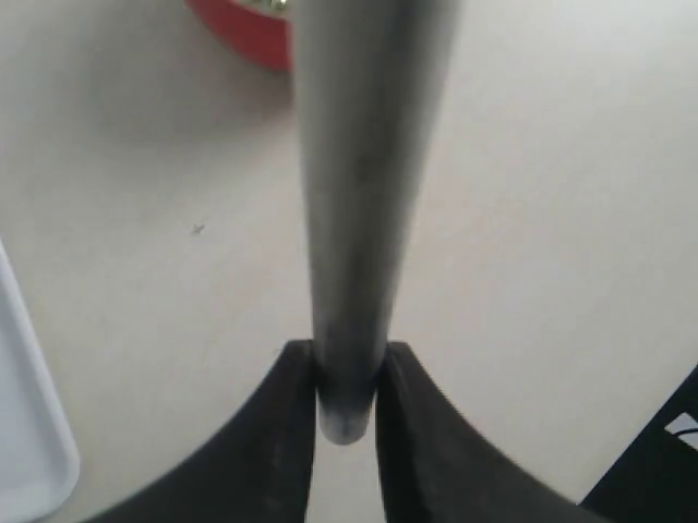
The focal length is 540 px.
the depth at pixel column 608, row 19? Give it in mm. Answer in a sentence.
Relative to the camera, pixel column 608, row 19 sits at a depth of 371 mm.

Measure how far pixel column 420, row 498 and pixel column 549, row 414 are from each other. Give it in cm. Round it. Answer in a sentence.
Measured point to point, pixel column 420, row 498 and pixel column 549, row 414 are 34 cm apart.

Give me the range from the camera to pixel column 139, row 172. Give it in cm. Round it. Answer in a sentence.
The distance from the camera to pixel column 139, row 172 is 33 cm.

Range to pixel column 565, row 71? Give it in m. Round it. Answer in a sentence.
From where the picture was taken, pixel column 565, row 71 is about 0.37 m away.

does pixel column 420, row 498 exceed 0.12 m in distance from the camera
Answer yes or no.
No.

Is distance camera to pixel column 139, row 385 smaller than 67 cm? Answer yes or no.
Yes.

